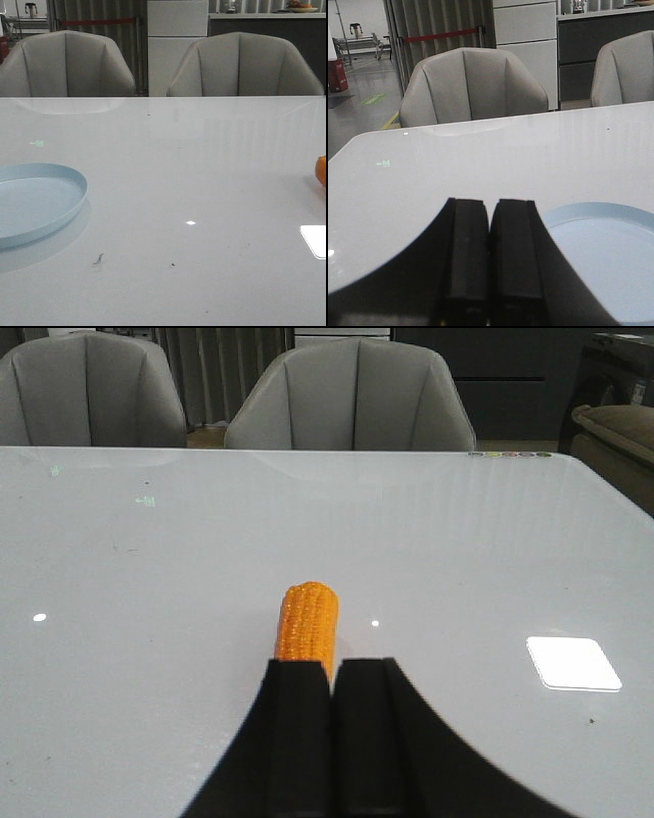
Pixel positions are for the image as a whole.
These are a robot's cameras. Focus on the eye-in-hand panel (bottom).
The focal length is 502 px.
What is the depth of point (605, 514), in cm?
63.3
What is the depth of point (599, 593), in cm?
47.1
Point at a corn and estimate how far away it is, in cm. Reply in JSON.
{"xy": [306, 623], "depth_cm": 35.9}
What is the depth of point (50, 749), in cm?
31.5
